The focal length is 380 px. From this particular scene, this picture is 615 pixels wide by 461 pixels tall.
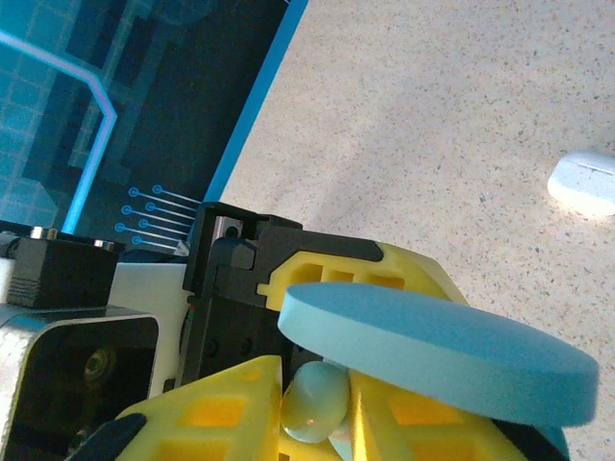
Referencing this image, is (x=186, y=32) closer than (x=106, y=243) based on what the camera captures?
No

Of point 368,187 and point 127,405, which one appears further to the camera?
point 368,187

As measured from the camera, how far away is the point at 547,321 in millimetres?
317

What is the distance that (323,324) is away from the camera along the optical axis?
0.218 feet

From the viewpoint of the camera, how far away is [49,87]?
562 mm

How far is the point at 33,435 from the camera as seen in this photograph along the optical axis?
0.246ft

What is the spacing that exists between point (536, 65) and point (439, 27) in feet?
0.463

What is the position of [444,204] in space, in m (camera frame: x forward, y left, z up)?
(0.405, -0.146, 0.033)

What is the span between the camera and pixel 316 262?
0.365ft

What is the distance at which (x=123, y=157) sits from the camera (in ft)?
2.177

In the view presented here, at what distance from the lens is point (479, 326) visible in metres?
0.066

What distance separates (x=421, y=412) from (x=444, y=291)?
0.041m

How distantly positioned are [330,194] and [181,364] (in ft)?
1.360

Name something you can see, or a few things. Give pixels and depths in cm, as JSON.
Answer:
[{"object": "white case", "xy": [584, 182], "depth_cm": 30.2}, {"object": "earbud", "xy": [315, 403], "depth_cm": 7.8}]

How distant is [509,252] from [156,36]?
24.46 inches

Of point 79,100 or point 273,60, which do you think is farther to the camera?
point 273,60

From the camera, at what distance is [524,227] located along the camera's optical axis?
13.60 inches

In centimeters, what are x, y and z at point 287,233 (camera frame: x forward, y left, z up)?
(11.6, 0.6, 0.0)
